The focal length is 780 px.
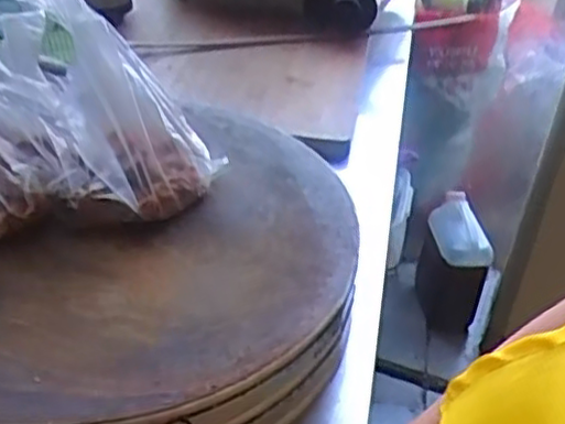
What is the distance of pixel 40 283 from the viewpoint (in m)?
0.59

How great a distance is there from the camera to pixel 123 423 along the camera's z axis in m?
0.48

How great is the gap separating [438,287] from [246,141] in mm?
1154

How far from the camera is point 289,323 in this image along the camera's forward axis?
56.9 cm

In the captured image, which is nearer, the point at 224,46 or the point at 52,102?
the point at 52,102

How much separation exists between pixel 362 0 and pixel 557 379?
3.584ft

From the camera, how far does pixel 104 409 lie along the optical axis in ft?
1.60

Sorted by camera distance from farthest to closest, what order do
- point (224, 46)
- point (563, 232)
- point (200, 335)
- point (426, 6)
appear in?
1. point (426, 6)
2. point (563, 232)
3. point (224, 46)
4. point (200, 335)

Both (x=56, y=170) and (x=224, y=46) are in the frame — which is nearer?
(x=56, y=170)

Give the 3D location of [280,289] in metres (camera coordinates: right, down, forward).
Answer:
(-0.002, 0.061, 0.608)

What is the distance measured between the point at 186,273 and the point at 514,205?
1853 millimetres

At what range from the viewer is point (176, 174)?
69.5 centimetres

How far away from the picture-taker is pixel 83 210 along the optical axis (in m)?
0.65

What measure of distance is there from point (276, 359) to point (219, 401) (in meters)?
0.05

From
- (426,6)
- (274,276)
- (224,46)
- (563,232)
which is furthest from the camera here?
(426,6)

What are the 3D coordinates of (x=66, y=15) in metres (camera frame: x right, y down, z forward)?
(-0.166, -0.149, 0.609)

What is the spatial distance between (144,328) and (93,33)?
9.43 inches

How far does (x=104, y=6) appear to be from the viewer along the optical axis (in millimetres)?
1052

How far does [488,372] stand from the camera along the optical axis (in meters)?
0.25

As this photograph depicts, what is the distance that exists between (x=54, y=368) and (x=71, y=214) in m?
0.17

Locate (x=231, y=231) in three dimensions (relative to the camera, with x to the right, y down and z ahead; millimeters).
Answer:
(-44, 18, 670)

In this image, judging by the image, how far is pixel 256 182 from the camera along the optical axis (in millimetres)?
736

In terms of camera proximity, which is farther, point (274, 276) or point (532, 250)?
point (532, 250)
